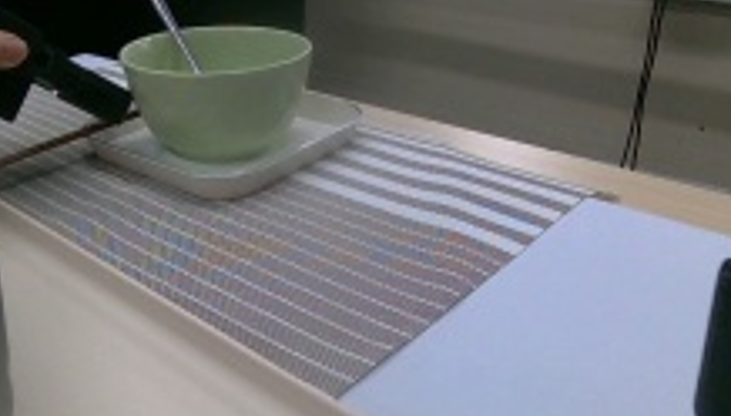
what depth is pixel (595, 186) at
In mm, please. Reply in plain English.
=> In camera coordinates, pixel (595, 186) has a depth of 482 millimeters.
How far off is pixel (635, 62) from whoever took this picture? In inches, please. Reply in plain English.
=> Pixel (635, 62) is at a depth of 58.5 inches.
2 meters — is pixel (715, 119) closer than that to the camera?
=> Yes
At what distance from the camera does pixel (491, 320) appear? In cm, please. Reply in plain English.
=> From the lens, pixel (491, 320) is about 31.4 centimeters away.
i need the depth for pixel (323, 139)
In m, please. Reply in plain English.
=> From the lens, pixel (323, 139) is about 0.466 meters away.
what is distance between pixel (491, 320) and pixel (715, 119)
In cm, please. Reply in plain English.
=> Taking depth into account, pixel (491, 320) and pixel (715, 119) are 130.1 centimeters apart.
